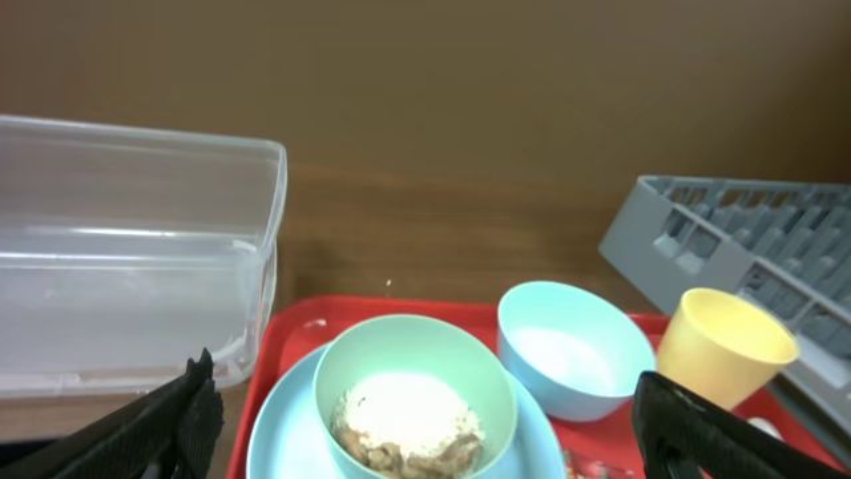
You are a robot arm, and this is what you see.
Query: In which direction and by how much should the end effector translate sideways to align with the light blue plate at x=287, y=446?
Result: About 8.3 cm to the left, I think.
Query: In which direction and by how much should the end effector translate sideways to align with the light blue bowl at x=577, y=354?
Result: About 13.0 cm to the right, I think.
Query: In which direction and by how much should the end effector translate sideways to align with the yellow cup at x=737, y=359?
Result: About 20.6 cm to the right, I think.
Query: In the approach direction, what's the distance between the fingertips and the light blue bowl at x=577, y=354?
Result: About 21.8 cm, forward only.
